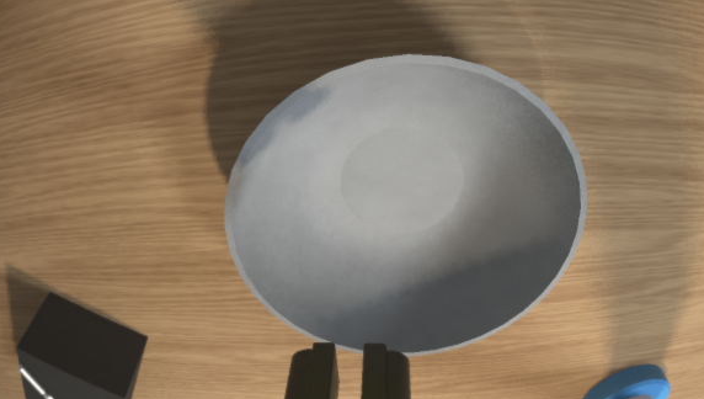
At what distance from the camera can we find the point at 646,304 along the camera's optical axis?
0.885 feet

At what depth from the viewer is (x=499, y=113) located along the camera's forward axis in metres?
0.179

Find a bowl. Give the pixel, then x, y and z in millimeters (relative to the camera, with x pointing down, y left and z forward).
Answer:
(405, 205), at (3, -27, 224)

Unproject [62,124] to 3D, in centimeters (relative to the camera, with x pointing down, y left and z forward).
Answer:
(-4.3, 15.6, 20.4)

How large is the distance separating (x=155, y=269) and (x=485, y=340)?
0.731 feet

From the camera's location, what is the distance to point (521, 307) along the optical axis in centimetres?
20.2

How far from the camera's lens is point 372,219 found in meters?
0.229

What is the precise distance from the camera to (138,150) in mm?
213

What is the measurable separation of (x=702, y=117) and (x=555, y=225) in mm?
117

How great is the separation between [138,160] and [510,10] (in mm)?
194

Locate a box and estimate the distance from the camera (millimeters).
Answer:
[80, 371], 242 millimeters

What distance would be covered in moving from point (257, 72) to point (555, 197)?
14.4cm

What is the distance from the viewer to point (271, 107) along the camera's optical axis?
7.93 inches

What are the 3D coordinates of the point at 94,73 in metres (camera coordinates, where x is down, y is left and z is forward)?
(-0.064, 0.127, 0.190)

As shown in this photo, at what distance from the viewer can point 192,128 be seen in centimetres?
20.7

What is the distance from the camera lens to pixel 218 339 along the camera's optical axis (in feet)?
0.953
